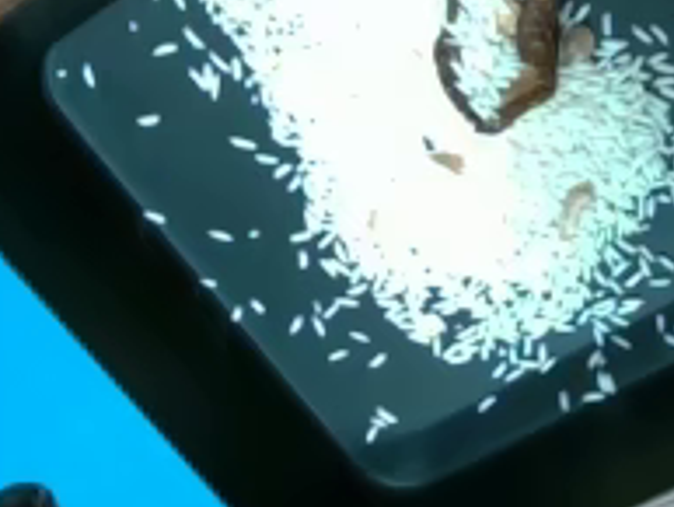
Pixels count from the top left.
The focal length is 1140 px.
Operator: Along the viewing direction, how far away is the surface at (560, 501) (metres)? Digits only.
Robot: 0.316
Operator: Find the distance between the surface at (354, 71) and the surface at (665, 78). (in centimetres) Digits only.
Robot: 8.0
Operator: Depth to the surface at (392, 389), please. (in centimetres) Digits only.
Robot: 34.3
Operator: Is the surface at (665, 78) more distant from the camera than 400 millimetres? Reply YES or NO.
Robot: NO.
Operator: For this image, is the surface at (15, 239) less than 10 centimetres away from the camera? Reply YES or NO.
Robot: NO.
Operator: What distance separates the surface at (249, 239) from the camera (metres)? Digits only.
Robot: 0.330
